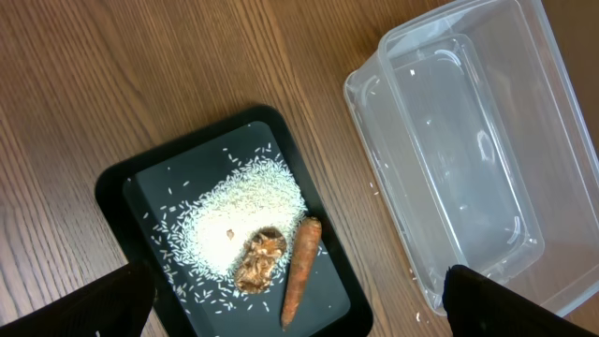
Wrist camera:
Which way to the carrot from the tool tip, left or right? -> right
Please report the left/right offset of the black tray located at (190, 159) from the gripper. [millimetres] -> 116 to the left
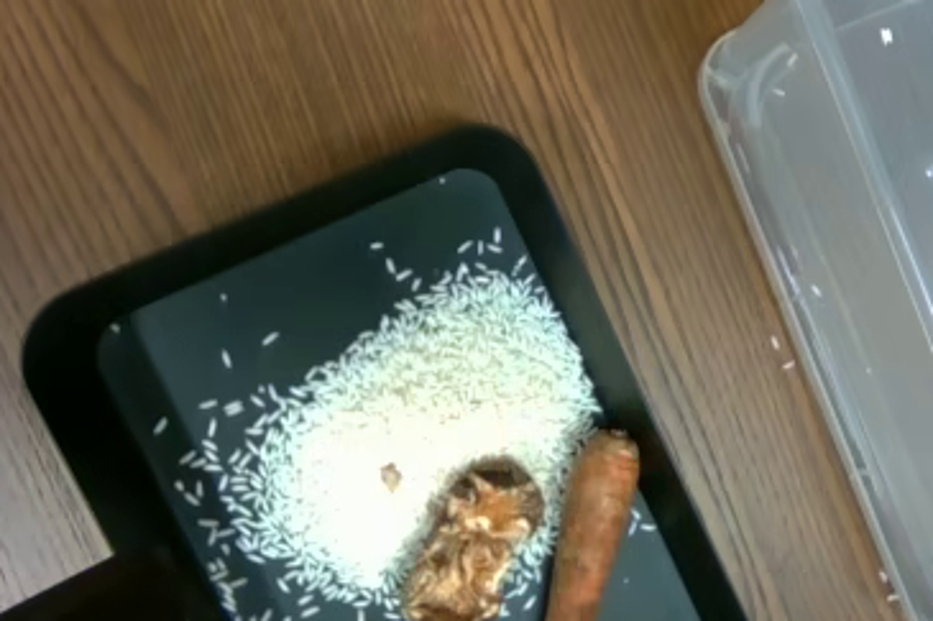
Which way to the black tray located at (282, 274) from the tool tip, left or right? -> left
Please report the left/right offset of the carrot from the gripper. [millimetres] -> 9 to the right
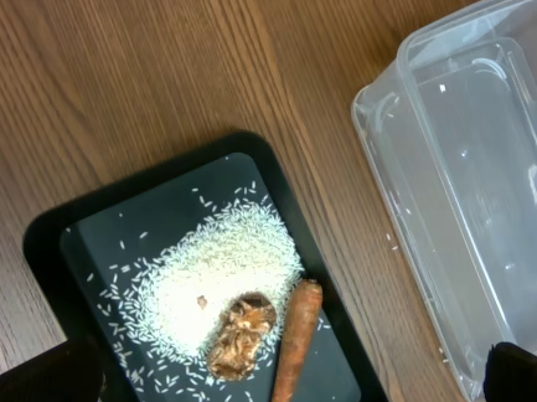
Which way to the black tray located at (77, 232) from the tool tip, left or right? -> left
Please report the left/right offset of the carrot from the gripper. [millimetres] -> 9 to the right
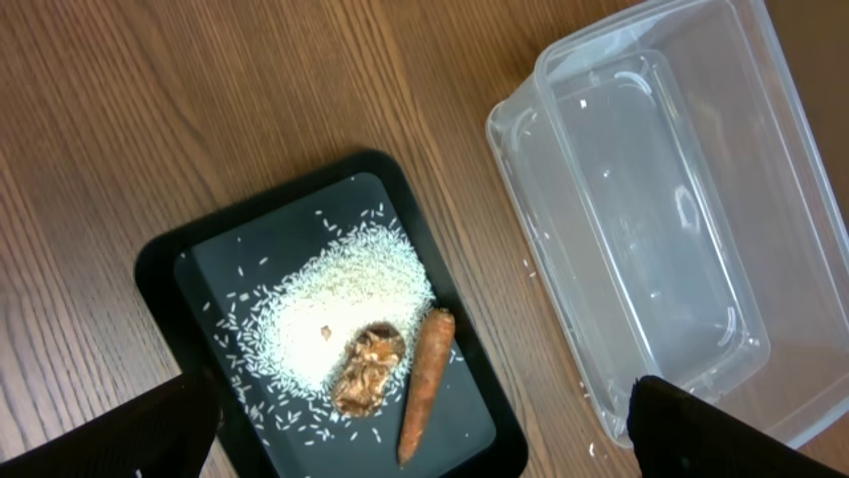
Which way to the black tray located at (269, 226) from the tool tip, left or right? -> left
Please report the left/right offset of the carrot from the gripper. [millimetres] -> 9 to the right
